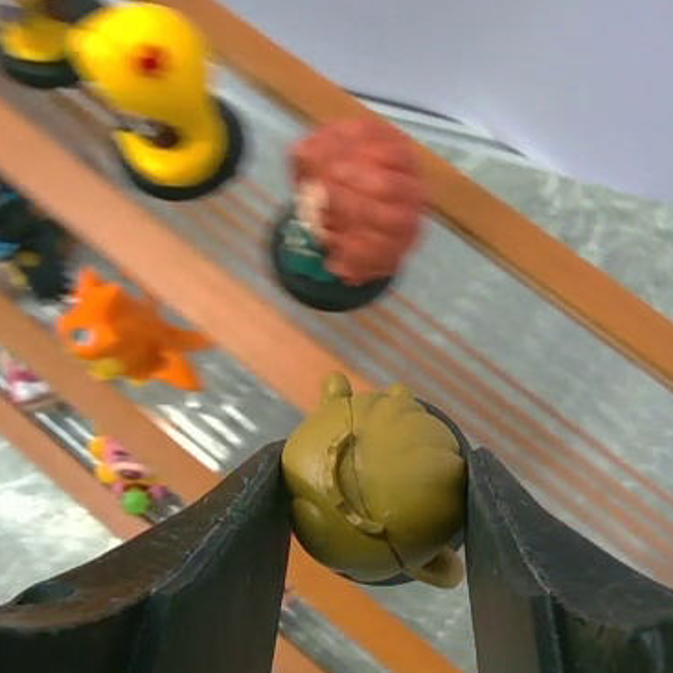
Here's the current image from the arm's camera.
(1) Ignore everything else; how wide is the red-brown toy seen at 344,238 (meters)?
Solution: 0.037
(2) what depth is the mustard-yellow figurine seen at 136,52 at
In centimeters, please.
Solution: 19.5
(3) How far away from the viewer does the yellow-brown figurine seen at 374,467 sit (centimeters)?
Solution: 11.9
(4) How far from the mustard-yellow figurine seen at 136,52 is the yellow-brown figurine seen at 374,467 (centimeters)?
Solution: 14.4
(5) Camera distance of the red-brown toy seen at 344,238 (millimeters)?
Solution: 203
